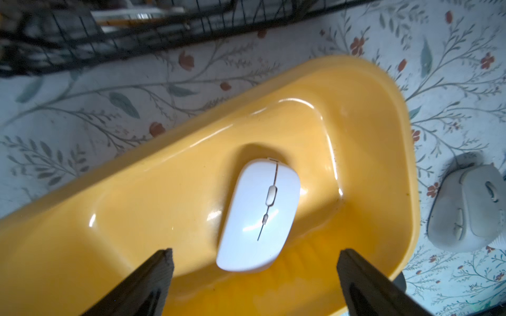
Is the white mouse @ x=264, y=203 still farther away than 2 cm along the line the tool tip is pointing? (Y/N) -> Y.
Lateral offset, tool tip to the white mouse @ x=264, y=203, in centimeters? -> 0.9 cm to the right.
